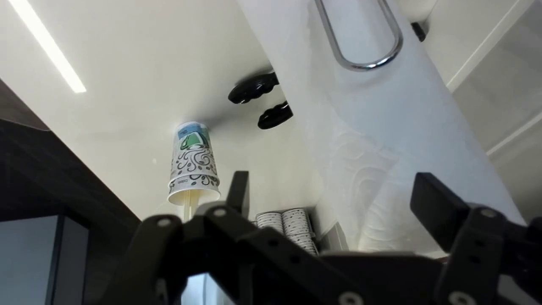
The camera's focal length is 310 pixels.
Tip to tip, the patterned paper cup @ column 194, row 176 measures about 5.6 inches.
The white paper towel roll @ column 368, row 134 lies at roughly 8.0 inches from the camera.
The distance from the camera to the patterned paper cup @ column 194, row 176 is 20.0 inches.
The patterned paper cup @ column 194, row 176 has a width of 2.9 inches.
